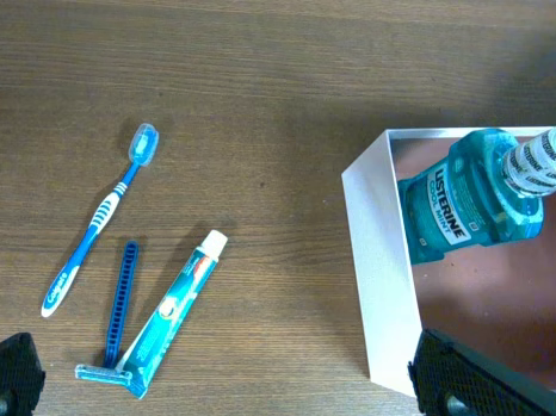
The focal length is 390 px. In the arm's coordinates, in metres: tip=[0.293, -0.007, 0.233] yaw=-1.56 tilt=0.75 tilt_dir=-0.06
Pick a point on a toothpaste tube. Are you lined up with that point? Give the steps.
Toothpaste tube: at (140, 362)
Going straight down, the gripper lands at: (208, 336)
Offset right in the picture: about -0.053 m
Offset up in the picture: about -0.020 m
Picture right, in the arm's axes = (cos(yaw), sin(yaw)) = (cos(-1.56), sin(-1.56)) = (0.011, -1.000)
Picture up, in the arm's axes = (-sin(yaw), cos(yaw)) = (1.000, 0.011)
Move = offset right * picture right + offset up * picture up = -0.053 * (0.011, -1.000) + (-0.020) * (1.000, 0.011) = (-0.021, 0.053) m
New position = tip + move = (0.293, -0.007) + (-0.021, 0.053) = (0.272, 0.046) m
Distance to move = sqrt((-0.021)^2 + 0.053^2) = 0.057 m
Lined up (within 0.02 m)? 0.057 >= 0.02, so no
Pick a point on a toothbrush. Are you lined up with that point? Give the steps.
Toothbrush: at (146, 137)
Going straight down, the gripper lands at: (208, 336)
Offset right in the picture: about -0.060 m
Offset up in the picture: about 0.170 m
Picture right, in the arm's axes = (cos(yaw), sin(yaw)) = (cos(-1.56), sin(-1.56)) = (0.011, -1.000)
Picture up, in the arm's axes = (-sin(yaw), cos(yaw)) = (1.000, 0.011)
Move = offset right * picture right + offset up * picture up = -0.060 * (0.011, -1.000) + 0.170 * (1.000, 0.011) = (0.169, 0.062) m
New position = tip + move = (0.293, -0.007) + (0.169, 0.062) = (0.462, 0.055) m
Distance to move = sqrt(0.169^2 + 0.062^2) = 0.180 m
Lined up (within 0.02 m)? 0.180 >= 0.02, so no
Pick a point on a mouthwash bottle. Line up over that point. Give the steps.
Mouthwash bottle: at (471, 200)
Going straight down, the gripper lands at: (208, 336)
Offset right in the picture: about 0.165 m
Offset up in the picture: about 0.085 m
Picture right, in the arm's axes = (cos(yaw), sin(yaw)) = (cos(-1.56), sin(-1.56)) = (0.011, -1.000)
Picture up, in the arm's axes = (-sin(yaw), cos(yaw)) = (1.000, 0.011)
Move = offset right * picture right + offset up * picture up = 0.165 * (0.011, -1.000) + 0.085 * (1.000, 0.011) = (0.087, -0.164) m
New position = tip + move = (0.293, -0.007) + (0.087, -0.164) = (0.380, -0.171) m
Distance to move = sqrt(0.087^2 + (-0.164)^2) = 0.186 m
Lined up before the move (within 0.02 m)? 0.186 >= 0.02, so no
